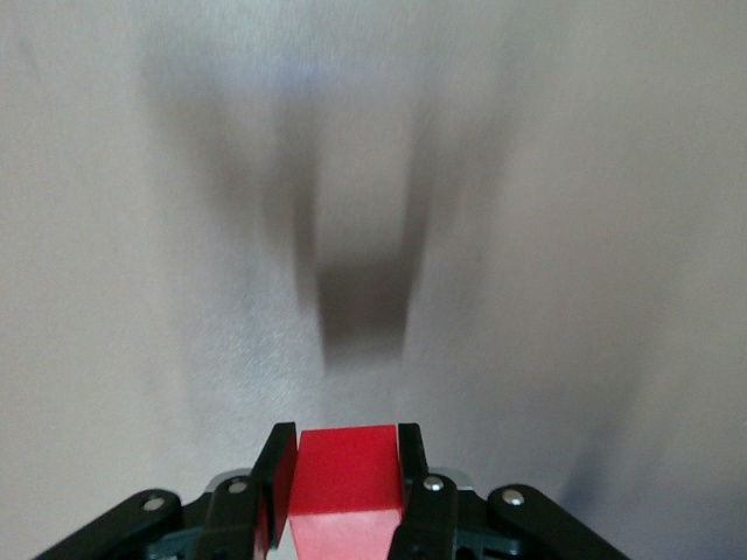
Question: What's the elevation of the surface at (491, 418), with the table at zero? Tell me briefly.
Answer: It's 0 mm up.

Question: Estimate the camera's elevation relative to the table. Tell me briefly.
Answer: The camera is at 171 mm.

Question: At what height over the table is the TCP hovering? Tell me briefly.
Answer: The tips are 49 mm up.

